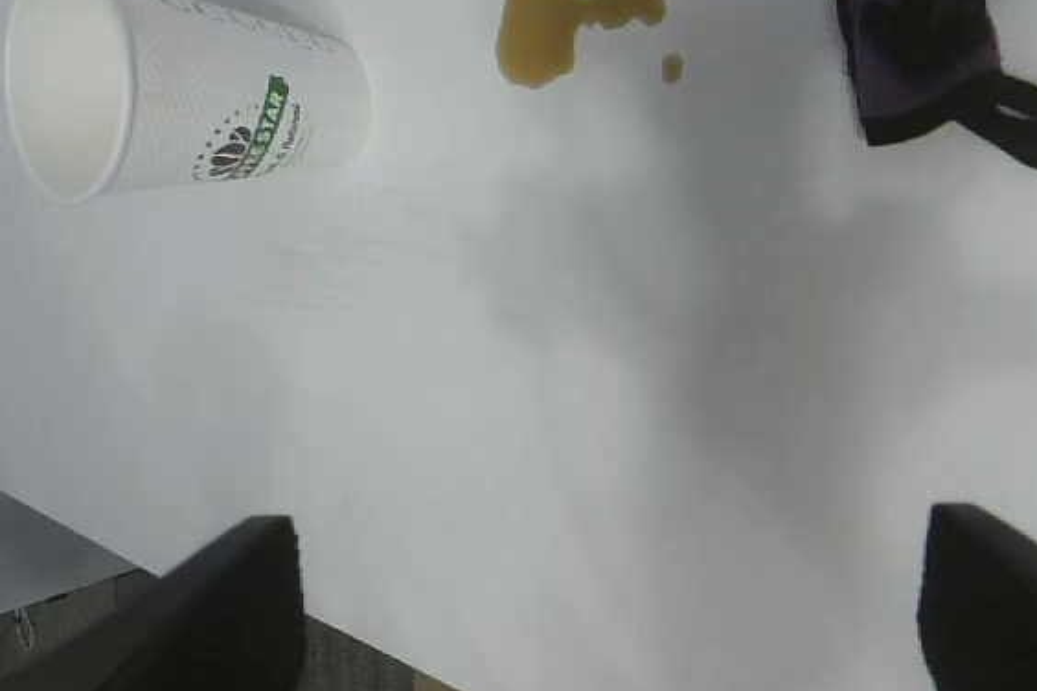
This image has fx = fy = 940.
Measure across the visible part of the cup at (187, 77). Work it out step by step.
Real size ≈ 6.9 cm
Endpoints: (155, 186), (209, 4)
Size in the image = √((209 - 155)² + (186 - 4)²) = 190 px
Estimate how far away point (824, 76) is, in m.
0.292
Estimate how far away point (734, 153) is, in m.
0.312
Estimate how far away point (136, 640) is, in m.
0.088
